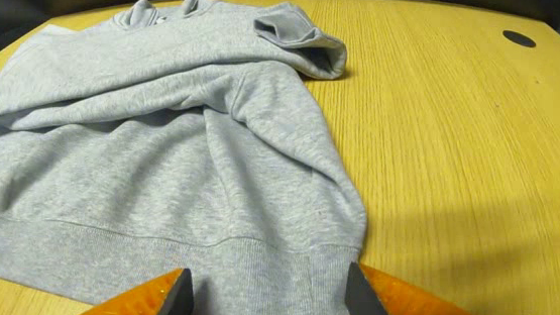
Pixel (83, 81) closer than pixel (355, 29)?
yep
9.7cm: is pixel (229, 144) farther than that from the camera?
yep
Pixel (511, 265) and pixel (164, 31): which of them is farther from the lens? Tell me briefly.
For pixel (511, 265) versus pixel (164, 31), the deeper object is pixel (164, 31).
